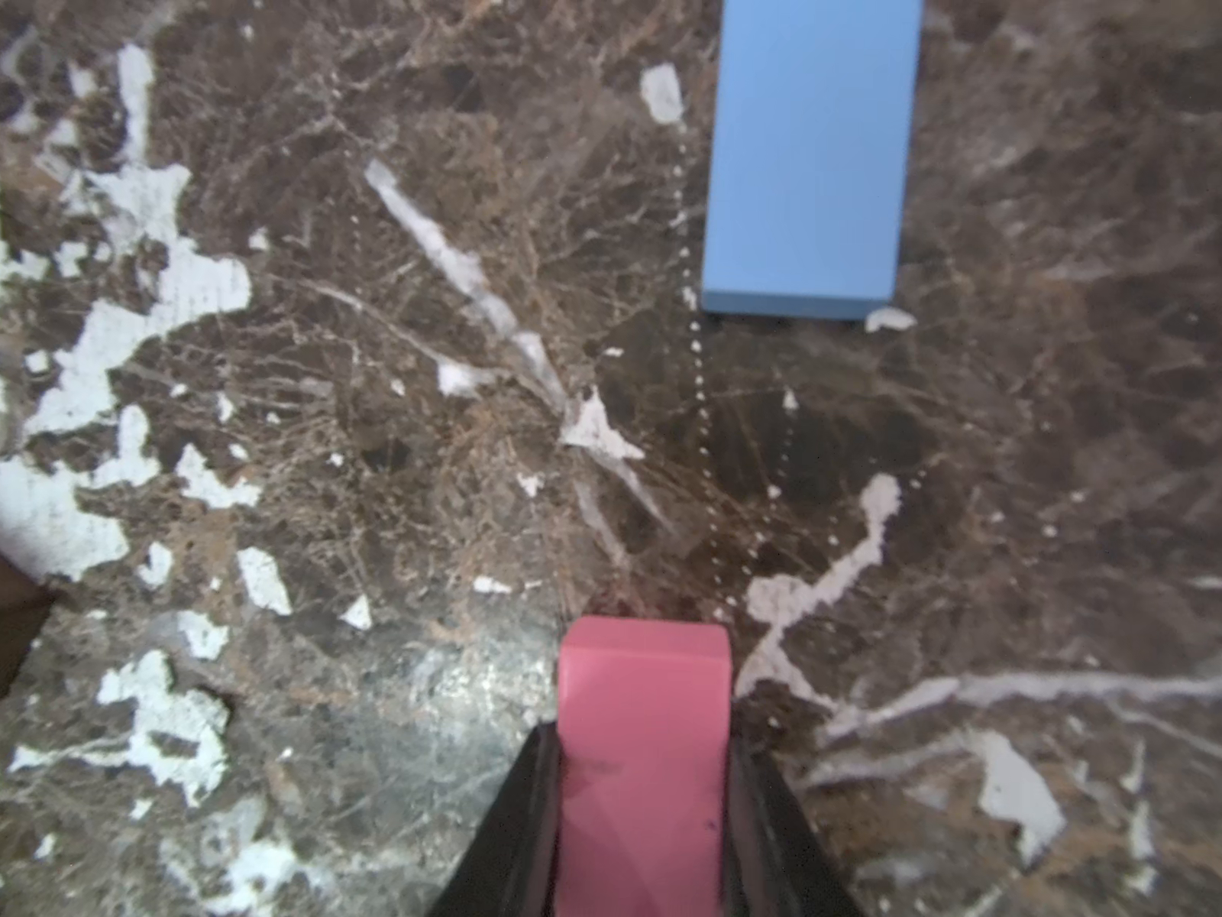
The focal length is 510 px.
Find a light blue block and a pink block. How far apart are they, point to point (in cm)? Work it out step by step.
Light blue block: at (808, 160), depth ≈ 7.7 cm
Pink block: at (644, 699), depth ≈ 8.5 cm
Difference across the image ≈ 8.3 cm
Depth difference = 8.5 - 7.7 = 0.8 cm
Total distance = √(difference across the image² + depth difference²) = √(8.3² + 0.8²) = 8.3 cm
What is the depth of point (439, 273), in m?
0.100
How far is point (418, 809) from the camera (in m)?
0.108
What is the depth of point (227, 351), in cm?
10.7
